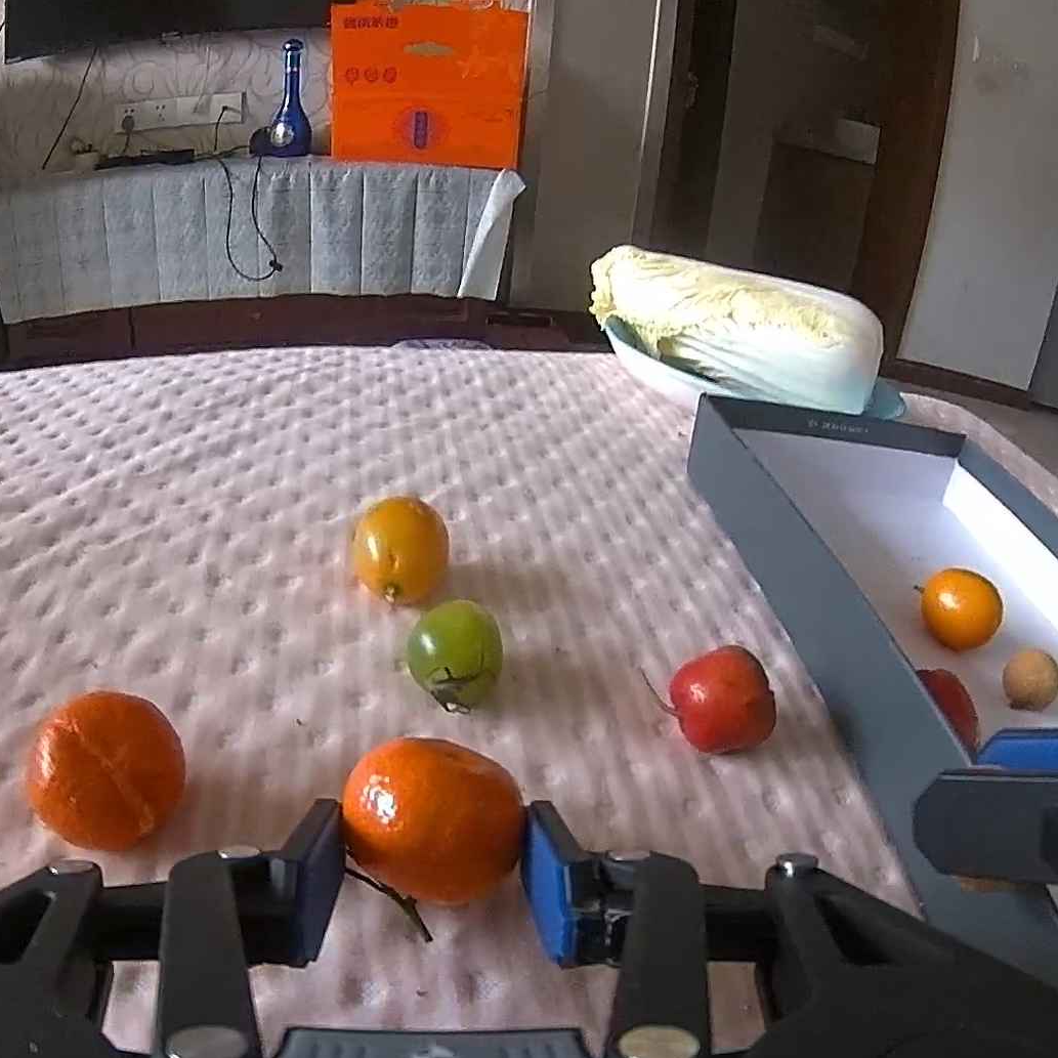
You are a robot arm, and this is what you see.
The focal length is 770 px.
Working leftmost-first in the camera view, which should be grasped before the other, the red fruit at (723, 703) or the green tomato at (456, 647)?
The green tomato.
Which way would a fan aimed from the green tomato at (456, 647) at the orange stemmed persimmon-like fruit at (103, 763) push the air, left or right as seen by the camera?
Left.
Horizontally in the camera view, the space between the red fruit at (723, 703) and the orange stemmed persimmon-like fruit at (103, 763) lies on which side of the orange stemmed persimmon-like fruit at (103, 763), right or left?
Right.
